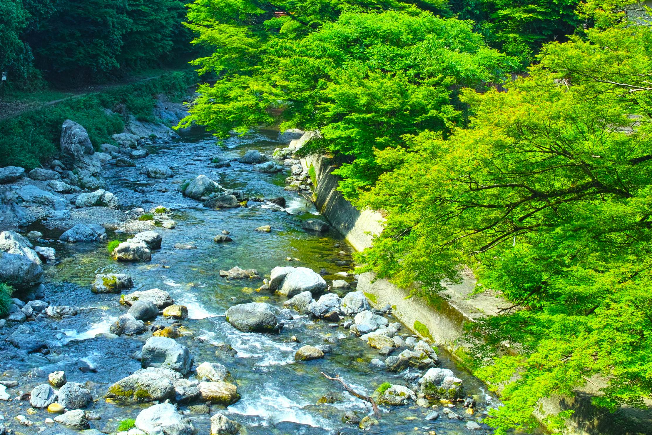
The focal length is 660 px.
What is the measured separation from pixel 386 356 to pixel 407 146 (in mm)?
6470

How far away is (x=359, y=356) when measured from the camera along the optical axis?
13491 millimetres

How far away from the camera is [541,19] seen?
30.5 metres

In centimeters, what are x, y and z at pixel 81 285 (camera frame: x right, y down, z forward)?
(-595, 164, 1551)

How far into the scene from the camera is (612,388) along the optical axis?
26.7 feet

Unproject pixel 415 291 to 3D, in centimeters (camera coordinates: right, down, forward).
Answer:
(184, 155, 1475)

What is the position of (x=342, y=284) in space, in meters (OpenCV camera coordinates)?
(0.33, 1.63, 16.82)

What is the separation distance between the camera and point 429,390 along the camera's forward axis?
1231 cm

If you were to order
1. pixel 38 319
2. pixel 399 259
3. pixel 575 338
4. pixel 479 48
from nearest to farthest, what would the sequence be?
pixel 575 338 < pixel 399 259 < pixel 38 319 < pixel 479 48

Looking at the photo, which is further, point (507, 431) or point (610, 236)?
point (507, 431)

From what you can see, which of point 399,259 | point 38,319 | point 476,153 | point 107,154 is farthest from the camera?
point 107,154

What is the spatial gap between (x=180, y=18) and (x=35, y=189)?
23097mm

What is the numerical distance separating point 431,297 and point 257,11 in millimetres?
18415

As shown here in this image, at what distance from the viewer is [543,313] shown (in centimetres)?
906

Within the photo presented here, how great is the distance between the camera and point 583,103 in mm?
9673

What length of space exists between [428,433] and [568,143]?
16.2 ft

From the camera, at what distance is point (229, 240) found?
19.4 metres

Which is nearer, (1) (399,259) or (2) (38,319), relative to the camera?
(1) (399,259)

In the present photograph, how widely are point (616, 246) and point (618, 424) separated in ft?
9.72

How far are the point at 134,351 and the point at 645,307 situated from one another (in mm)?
8774

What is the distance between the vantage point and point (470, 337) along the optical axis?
447 inches

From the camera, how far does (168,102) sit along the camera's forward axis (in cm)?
3814
